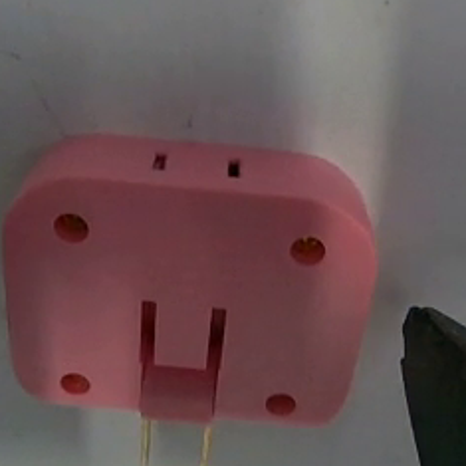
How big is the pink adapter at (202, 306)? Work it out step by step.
True size ≈ 6.3 cm
Edges: (7, 290), (366, 320)
Apparent size = √((366 - 7)² + (320 - 290)²) = 360 px
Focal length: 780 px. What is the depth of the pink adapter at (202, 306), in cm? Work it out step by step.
Depth = focal length · true size / apparent size = 780 · 6.3 / 360 = 13.7 cm
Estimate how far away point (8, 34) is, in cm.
12.9
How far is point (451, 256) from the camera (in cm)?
14.7
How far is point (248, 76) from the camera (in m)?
0.130
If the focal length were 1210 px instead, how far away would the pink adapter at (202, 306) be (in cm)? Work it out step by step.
Depth = focal length · true size / apparent size = 1210 · 6.3 / 360 = 21.2 cm
